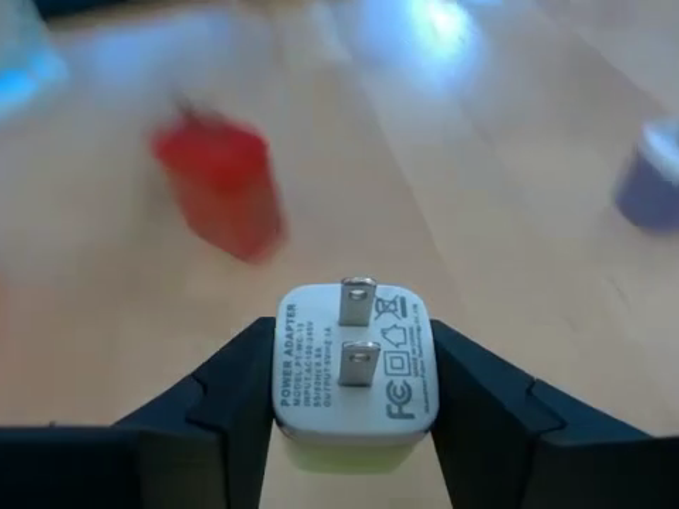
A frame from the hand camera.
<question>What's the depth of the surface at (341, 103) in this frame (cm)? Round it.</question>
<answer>28 cm</answer>
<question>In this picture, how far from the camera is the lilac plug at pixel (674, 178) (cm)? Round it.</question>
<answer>18 cm</answer>
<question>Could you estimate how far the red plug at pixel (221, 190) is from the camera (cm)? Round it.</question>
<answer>17 cm</answer>
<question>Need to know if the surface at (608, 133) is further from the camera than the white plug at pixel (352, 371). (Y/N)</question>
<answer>Y</answer>
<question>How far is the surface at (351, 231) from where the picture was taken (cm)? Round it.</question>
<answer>21 cm</answer>
